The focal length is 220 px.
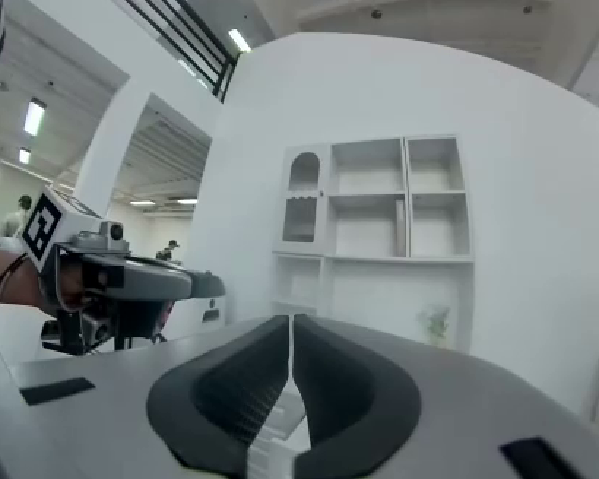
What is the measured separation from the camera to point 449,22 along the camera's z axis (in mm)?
2787

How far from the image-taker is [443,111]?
1258mm

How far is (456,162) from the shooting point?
3.376 feet

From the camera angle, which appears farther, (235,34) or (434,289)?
(235,34)

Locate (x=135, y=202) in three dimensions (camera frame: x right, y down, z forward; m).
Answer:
(-4.203, -0.829, 4.832)

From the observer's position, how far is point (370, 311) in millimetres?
1265

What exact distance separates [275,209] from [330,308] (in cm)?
78.7

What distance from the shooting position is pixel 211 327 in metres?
1.294

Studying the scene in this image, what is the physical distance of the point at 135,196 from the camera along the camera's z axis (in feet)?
15.447

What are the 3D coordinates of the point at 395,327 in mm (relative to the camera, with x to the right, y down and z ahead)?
(541, 517, 1197)

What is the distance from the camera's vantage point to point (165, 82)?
4.699ft

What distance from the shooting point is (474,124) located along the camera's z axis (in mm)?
1170

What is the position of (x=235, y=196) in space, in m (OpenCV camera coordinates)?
(-0.533, -0.352, 1.778)

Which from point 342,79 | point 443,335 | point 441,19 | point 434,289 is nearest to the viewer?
point 443,335

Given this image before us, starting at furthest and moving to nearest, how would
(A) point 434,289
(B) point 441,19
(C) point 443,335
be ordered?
(B) point 441,19 > (A) point 434,289 > (C) point 443,335

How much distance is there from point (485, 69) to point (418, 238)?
1586mm

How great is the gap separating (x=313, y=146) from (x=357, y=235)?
621 mm

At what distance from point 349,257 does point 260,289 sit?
72.4cm

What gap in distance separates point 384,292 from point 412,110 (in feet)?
4.238

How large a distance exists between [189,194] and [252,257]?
11.606 ft

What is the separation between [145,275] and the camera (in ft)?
0.544

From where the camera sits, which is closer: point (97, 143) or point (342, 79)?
point (97, 143)

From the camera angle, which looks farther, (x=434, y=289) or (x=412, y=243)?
(x=434, y=289)
